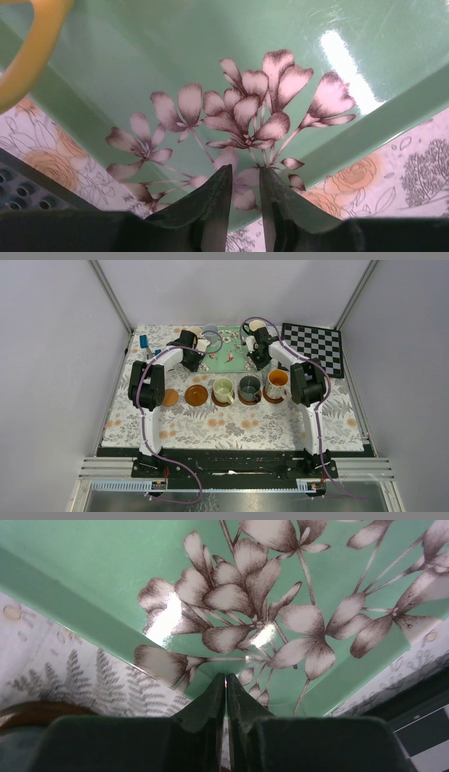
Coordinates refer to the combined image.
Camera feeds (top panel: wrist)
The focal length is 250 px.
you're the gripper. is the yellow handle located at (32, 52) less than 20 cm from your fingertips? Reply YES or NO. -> YES.
